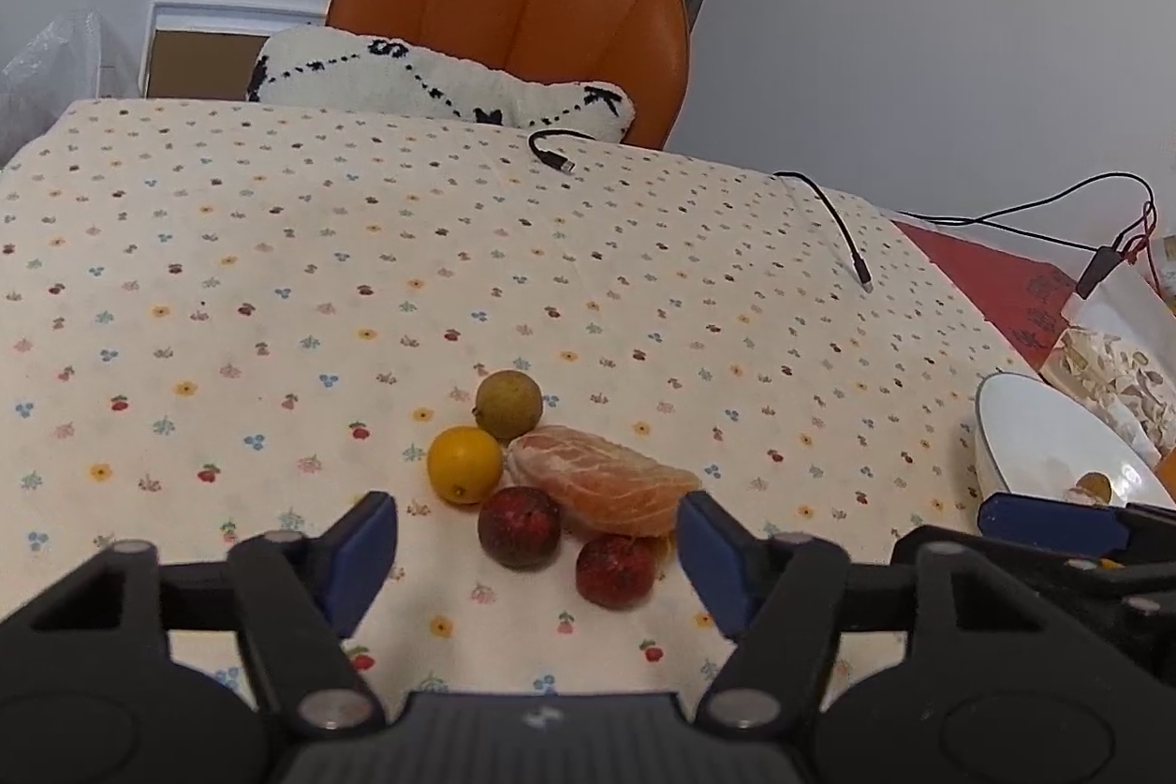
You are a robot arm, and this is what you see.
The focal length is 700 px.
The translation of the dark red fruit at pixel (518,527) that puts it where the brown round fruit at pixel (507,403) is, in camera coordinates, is 0.5 cm left, 3.5 cm up and 3.8 cm forward.
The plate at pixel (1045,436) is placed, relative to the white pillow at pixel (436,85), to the right in this shot.
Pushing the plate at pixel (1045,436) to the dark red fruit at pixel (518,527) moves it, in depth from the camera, closer
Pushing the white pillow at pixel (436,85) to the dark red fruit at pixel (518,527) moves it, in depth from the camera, closer
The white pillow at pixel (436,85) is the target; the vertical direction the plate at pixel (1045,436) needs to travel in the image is up.
